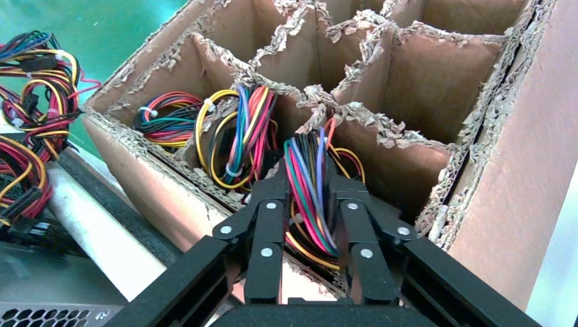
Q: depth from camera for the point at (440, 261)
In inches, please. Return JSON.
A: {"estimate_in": 3.5}
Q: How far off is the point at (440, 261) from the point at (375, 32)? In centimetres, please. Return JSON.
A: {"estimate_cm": 18.6}
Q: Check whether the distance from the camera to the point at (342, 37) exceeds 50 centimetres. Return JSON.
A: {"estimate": false}
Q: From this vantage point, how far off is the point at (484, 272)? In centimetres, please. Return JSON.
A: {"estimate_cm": 14.6}
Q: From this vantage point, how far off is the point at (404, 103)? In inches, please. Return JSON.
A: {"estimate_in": 11.1}
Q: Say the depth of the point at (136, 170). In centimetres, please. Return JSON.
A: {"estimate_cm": 20.3}
